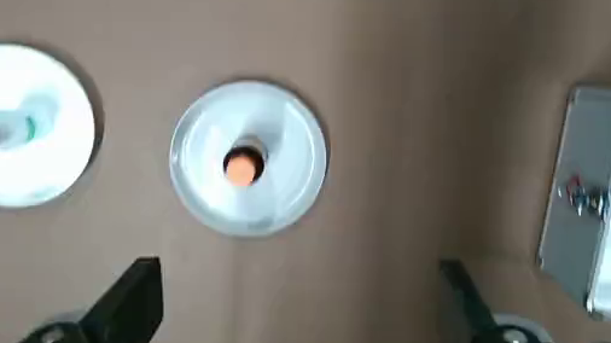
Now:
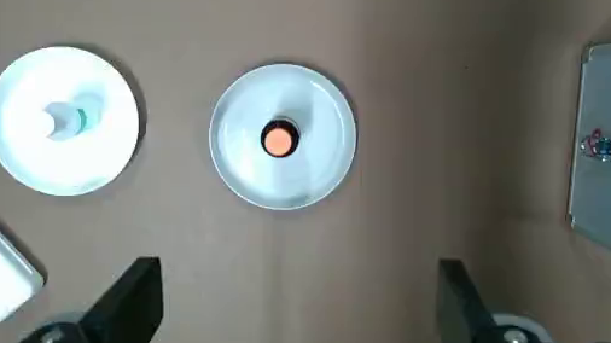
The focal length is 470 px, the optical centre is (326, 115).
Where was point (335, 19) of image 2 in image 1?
[313, 38]
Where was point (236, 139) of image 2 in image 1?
[198, 157]
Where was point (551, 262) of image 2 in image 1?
[515, 301]
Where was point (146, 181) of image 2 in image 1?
[100, 195]
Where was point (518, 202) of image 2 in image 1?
[488, 239]
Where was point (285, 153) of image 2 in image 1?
[248, 184]
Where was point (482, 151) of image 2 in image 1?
[456, 186]
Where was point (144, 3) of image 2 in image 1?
[107, 4]
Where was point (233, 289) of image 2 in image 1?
[187, 311]
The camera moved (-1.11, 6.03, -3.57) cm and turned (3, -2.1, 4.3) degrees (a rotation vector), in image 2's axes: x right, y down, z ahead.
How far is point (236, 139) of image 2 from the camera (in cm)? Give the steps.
In image 1: (198, 157)
Lens distortion: small
Without the rotation = (198, 157) rotated by (-3, 2.1, -4.3) degrees = (220, 190)
Parallax in y = 190 - 139 = 51 px
Pixels from centre = 190 - 115 = 75 px
Depth = (focal length · move down - pixels from centre · move ahead) / parallax = (470 · 6.03 - 75 · (-3.57)) / 51 = (2834.1 - (-267.75)) / 51 = 3101.85 / 51 = 60.8 cm
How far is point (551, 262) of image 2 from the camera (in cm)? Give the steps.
In image 1: (515, 301)
Lens distortion: small
Without the rotation = (515, 301) rotated by (-3, 2.1, -4.3) degrees = (555, 317)
Parallax in y = 317 - 262 = 55 px
Pixels from centre = 317 - 115 = 202 px
Depth = (focal length · move down - pixels from centre · move ahead) / parallax = (470 · 6.03 - 202 · (-3.57)) / 55 = (2834.1 - (-721.14)) / 55 = 3555.24 / 55 = 64.6 cm
